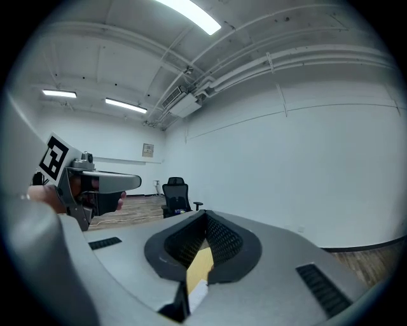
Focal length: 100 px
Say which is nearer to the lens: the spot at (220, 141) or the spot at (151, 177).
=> spot at (220, 141)
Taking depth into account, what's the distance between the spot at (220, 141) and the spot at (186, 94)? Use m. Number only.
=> 1.37
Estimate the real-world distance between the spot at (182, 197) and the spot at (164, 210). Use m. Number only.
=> 0.54
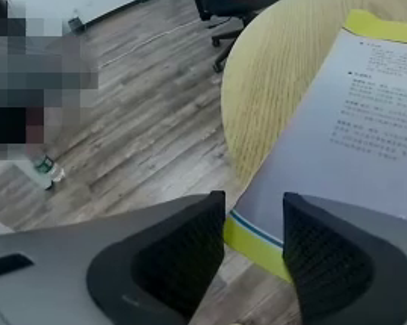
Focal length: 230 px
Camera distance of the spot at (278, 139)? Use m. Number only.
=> 0.15
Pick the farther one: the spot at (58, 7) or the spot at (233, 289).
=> spot at (58, 7)
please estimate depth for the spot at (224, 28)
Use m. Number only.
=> 1.83
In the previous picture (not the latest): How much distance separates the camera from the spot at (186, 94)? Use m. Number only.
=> 1.93
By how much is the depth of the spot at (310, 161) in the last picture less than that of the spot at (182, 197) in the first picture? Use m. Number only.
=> 1.66
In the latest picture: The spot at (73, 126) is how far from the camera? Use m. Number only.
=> 1.61
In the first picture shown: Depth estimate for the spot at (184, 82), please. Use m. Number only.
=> 2.05
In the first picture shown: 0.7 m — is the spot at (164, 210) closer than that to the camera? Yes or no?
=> no
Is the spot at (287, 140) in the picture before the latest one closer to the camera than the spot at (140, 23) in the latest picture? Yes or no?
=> yes
